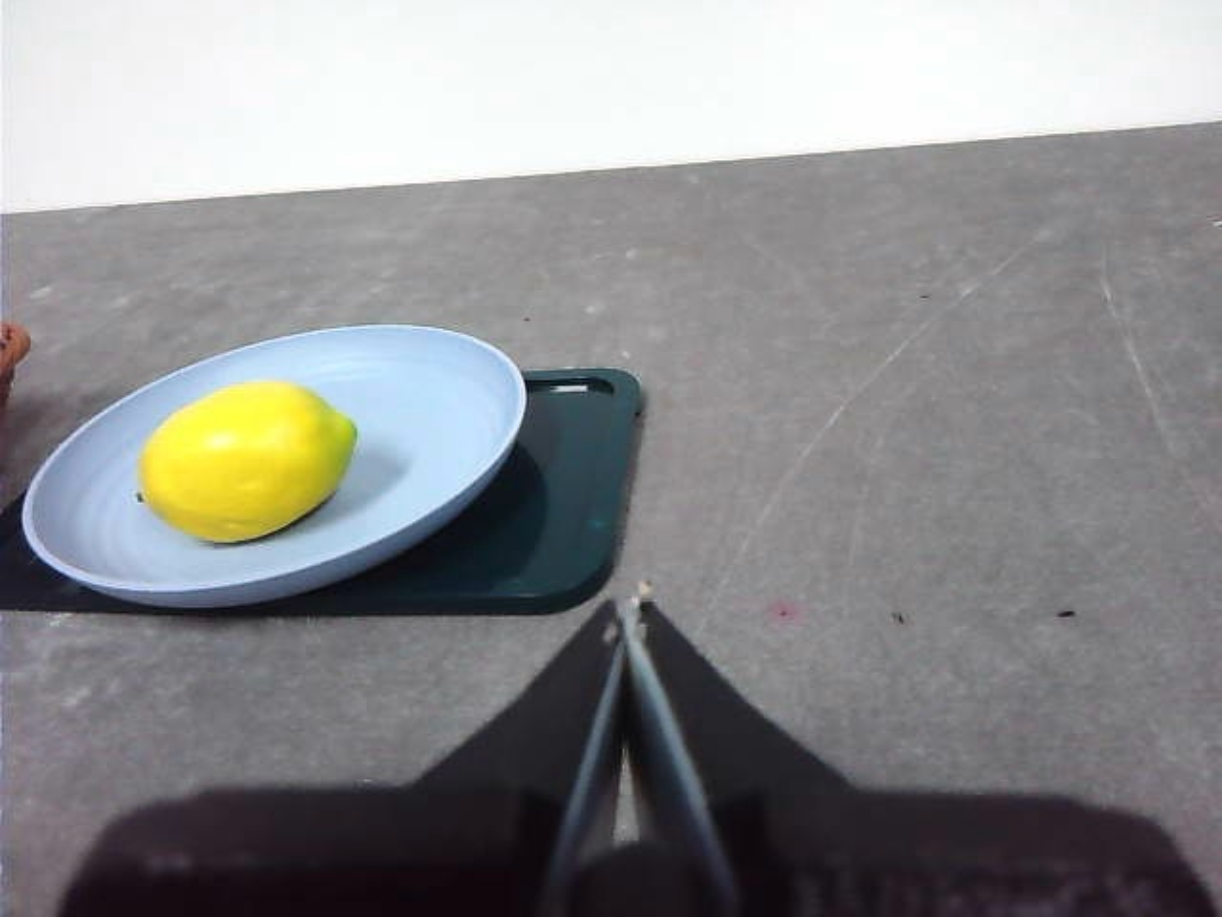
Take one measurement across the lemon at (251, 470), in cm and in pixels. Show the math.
True size ≈ 5.8 cm
Opposite edges: (212, 392), (282, 530)
Size in pixels = √((282 − 212)² + (530 − 392)²) = 155 px
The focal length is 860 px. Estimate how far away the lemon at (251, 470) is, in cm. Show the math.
Distance from the camera = focal length × true size ÷ size in pixels = 860 × 5.8 ÷ 155 = 32.2 cm
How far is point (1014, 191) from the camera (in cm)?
58.9
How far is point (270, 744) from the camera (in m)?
0.267
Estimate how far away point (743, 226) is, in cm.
59.1
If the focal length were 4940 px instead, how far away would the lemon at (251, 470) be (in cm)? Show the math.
Distance from the camera = focal length × true size ÷ size in pixels = 4940 × 5.8 ÷ 155 = 184.9 cm
